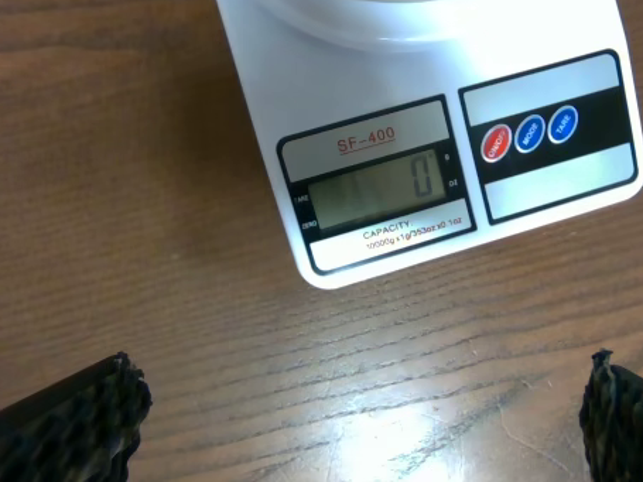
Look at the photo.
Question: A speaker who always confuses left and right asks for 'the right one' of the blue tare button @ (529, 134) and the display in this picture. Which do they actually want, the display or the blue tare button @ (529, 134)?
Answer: the display

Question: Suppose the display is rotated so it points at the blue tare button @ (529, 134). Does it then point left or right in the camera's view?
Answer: right

